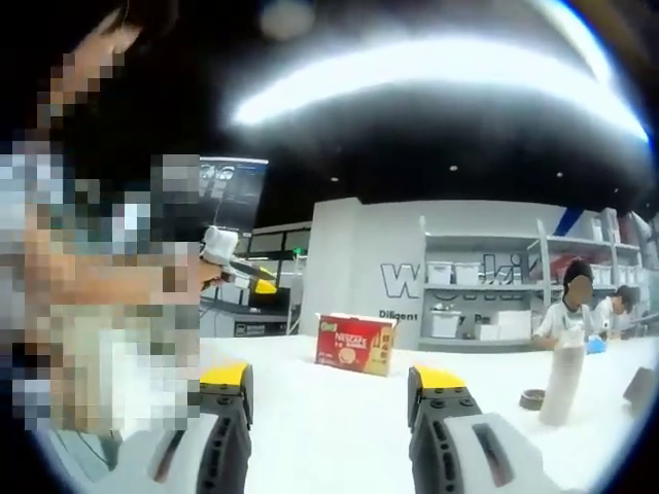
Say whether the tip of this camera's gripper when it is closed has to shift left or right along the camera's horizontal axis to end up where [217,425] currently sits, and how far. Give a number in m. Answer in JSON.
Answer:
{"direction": "left", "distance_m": 0.050}

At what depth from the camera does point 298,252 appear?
4102mm

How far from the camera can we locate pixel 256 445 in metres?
0.201

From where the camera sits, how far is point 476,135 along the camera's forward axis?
156.9cm

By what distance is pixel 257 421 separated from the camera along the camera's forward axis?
26.6 centimetres

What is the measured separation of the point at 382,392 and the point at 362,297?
8.427ft

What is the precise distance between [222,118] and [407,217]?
2.749m

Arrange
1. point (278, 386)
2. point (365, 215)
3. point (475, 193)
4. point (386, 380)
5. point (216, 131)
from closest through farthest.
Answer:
point (278, 386) → point (386, 380) → point (216, 131) → point (475, 193) → point (365, 215)

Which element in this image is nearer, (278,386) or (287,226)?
(278,386)

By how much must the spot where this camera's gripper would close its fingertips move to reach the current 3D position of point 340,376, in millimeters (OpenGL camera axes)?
(16, -260, -446)

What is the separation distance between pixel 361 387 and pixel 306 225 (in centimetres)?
389.5

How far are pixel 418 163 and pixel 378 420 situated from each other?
2634mm

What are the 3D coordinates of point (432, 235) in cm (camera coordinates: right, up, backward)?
(109.5, 33.9, -215.0)

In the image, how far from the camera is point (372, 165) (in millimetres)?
2454

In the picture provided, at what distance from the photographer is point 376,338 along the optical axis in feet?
2.031

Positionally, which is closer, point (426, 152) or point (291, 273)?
point (426, 152)

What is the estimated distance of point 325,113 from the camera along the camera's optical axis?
178.6 cm

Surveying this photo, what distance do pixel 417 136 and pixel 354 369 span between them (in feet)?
7.402

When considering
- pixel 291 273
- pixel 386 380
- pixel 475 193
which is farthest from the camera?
pixel 291 273

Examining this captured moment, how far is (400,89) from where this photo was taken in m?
1.358

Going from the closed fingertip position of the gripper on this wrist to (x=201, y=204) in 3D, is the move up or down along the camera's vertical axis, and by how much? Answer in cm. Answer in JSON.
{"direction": "up", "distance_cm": 31.4}

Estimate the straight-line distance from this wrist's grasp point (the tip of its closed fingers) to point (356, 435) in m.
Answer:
0.244

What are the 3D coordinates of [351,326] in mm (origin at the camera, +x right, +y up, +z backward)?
(64, -187, -661)

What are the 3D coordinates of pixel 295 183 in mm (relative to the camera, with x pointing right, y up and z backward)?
(-531, 1229, -3039)

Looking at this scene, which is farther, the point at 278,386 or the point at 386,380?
the point at 386,380

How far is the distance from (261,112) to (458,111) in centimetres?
180.6

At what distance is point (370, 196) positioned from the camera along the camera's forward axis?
310.7cm
